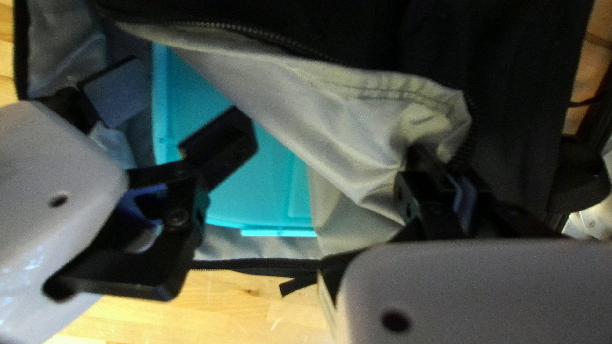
Tell me which of the point at (74, 42) and the point at (67, 184) is more distant from the lens.
A) the point at (74, 42)
B) the point at (67, 184)
Answer: A) the point at (74, 42)
In terms of distance to the camera, which is greater: the point at (456, 221) or the point at (264, 85)?
A) the point at (264, 85)
B) the point at (456, 221)
Answer: A) the point at (264, 85)
how far is it the point at (456, 221) to the point at (593, 82)
A) 37.8 cm
B) 148.2 cm
C) 74.9 cm
D) 19.1 cm
Answer: A) 37.8 cm
